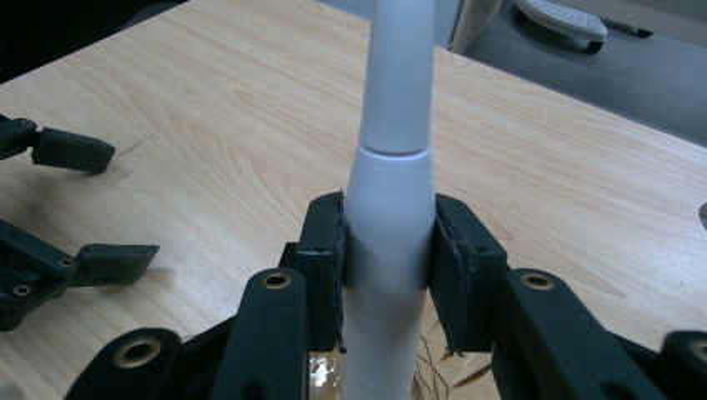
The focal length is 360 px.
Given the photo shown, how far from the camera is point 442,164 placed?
279mm

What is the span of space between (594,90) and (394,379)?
1.531 m

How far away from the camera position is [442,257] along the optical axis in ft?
0.283

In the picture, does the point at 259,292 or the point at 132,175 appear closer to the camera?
the point at 259,292

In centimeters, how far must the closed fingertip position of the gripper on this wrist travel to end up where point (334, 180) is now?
15.4

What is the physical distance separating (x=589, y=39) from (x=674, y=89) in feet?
1.146

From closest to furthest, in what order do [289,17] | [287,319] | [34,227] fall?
[287,319] → [34,227] → [289,17]

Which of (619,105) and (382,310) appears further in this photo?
(619,105)

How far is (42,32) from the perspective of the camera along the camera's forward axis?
3.595 feet

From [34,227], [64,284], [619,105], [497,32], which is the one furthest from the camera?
[497,32]

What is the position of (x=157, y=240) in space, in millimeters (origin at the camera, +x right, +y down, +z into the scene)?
(-124, 26, 230)

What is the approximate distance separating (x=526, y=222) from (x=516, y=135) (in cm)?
8.9

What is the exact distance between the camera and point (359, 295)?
94mm

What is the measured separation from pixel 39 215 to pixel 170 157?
88 millimetres

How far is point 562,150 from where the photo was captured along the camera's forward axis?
0.966 feet

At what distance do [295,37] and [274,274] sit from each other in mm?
359

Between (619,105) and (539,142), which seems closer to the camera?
(539,142)

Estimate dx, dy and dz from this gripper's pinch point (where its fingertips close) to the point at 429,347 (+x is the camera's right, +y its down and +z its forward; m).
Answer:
(0.032, 0.073, 0.082)

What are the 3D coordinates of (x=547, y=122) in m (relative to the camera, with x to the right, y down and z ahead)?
(0.170, -0.067, 0.315)

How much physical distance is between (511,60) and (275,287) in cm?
155.9

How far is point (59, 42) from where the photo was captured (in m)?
1.144

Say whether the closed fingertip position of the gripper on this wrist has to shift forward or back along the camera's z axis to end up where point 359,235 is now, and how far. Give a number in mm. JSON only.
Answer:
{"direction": "back", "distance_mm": 24}

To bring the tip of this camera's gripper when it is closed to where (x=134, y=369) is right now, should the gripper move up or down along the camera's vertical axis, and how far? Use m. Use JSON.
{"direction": "down", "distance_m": 0.018}

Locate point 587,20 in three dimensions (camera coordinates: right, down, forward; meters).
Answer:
(0.919, -0.700, 1.406)

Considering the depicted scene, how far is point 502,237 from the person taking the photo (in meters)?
0.241

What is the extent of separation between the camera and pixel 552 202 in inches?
10.31

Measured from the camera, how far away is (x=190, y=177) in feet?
0.856
